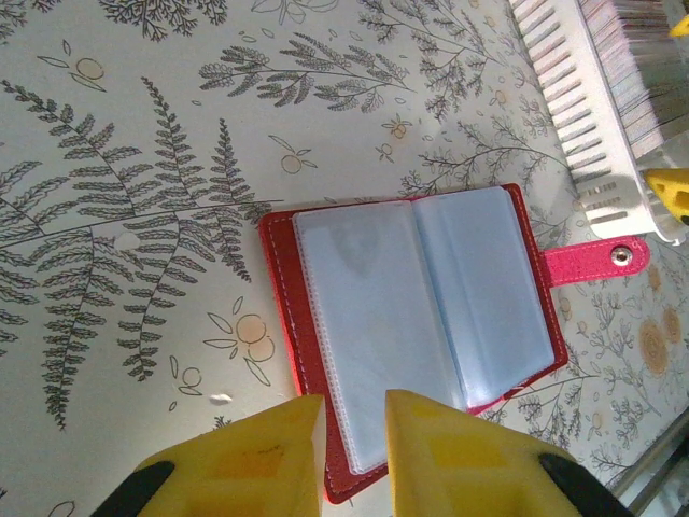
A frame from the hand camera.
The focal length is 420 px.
The depth of the red card holder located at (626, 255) is 22.0 cm.
Measured left/right from the fingertips, the red card holder sits 14.5 cm right.
